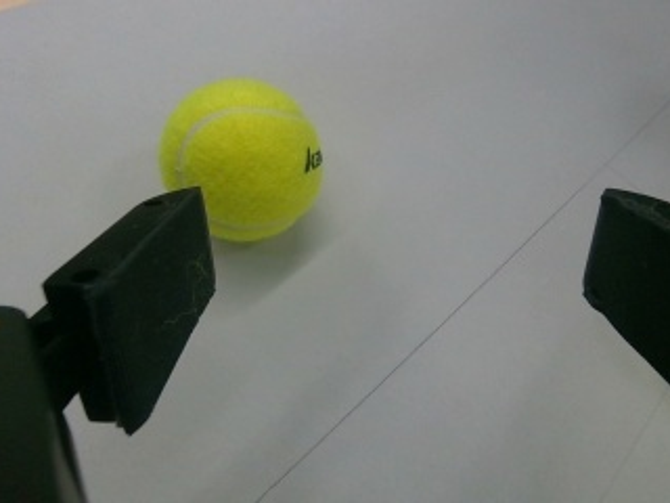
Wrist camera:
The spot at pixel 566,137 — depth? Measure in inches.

It's roughly 10.8 inches from the lens.

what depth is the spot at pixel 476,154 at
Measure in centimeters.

Close to 25.8 centimeters.

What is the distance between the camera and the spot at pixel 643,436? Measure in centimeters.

The camera is 18.5 centimeters from the spot at pixel 643,436.

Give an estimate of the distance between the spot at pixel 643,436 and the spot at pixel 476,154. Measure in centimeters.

It's about 16.3 centimeters.

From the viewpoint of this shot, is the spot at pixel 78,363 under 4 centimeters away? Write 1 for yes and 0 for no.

0

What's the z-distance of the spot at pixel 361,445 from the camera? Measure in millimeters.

The camera is 174 millimeters from the spot at pixel 361,445.

